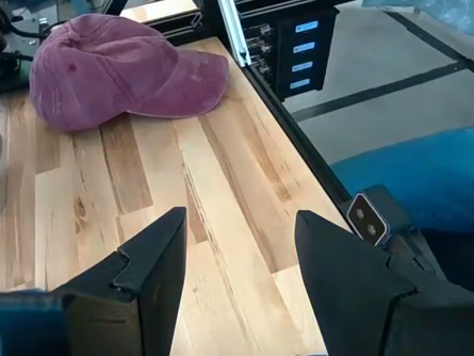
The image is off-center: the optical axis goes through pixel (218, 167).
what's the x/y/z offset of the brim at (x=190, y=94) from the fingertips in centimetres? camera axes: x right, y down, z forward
(-4.8, -11.8, 36.2)

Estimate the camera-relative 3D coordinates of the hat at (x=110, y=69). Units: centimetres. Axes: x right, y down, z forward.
(-13.5, -12.2, 43.3)

